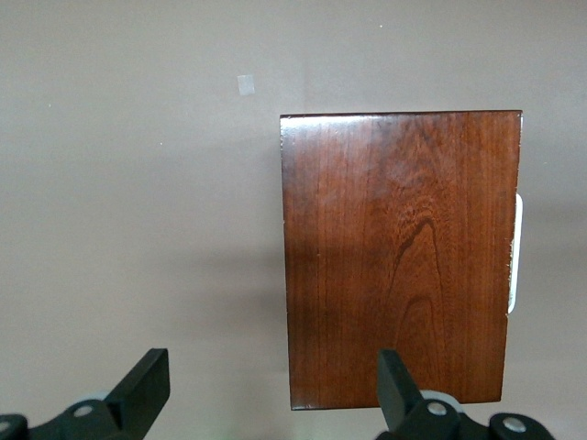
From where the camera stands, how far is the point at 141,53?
0.552 m

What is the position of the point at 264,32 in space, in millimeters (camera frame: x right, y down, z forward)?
(-49, -298, 550)

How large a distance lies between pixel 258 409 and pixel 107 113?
0.577m

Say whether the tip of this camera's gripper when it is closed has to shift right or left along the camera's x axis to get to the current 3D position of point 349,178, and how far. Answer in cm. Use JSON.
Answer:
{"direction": "right", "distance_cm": 6.7}

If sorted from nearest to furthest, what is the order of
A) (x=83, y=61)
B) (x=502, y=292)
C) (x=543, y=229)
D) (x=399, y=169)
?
(x=399, y=169), (x=502, y=292), (x=83, y=61), (x=543, y=229)

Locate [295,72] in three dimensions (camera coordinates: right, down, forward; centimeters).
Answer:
(-0.1, -23.9, 56.0)

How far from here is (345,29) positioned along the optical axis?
1.810 feet

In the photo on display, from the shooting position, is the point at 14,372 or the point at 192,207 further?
the point at 14,372

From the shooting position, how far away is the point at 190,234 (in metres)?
0.599

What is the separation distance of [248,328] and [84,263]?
30.2 centimetres

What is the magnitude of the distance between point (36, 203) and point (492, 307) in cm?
69.6

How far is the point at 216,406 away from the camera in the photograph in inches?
25.65

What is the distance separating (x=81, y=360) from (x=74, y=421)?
2.132 feet

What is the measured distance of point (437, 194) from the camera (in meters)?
0.384

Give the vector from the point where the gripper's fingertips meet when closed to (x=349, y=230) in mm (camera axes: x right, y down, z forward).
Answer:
(69, -55, 224)

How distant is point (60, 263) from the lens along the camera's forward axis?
604 millimetres

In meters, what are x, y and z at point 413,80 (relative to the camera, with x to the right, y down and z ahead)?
(0.187, -0.230, 0.565)

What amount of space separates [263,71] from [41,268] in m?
0.501

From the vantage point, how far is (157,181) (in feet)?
1.918

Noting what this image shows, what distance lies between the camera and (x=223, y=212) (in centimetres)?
59.4

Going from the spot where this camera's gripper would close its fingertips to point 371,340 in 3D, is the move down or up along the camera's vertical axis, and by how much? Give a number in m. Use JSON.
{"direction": "down", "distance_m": 0.073}

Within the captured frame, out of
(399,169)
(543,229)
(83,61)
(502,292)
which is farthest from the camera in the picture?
(543,229)

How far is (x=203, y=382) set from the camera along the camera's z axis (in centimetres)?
64.3

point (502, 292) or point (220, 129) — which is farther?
point (220, 129)

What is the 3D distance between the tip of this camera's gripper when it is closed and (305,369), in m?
0.273

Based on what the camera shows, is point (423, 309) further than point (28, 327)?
No

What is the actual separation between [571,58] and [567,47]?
19 mm
